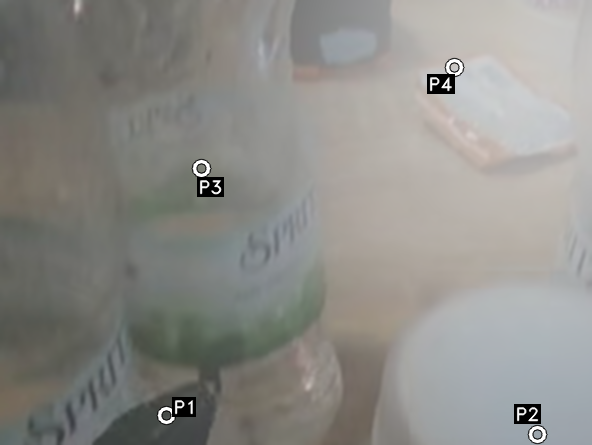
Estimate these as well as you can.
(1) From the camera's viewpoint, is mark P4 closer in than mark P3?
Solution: No.
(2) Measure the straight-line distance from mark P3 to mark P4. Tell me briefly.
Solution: About 31 centimeters, straight-line.
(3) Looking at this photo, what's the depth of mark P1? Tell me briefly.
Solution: Approximately 10 centimeters.
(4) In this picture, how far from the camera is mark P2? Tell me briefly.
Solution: 9 centimeters from the camera.
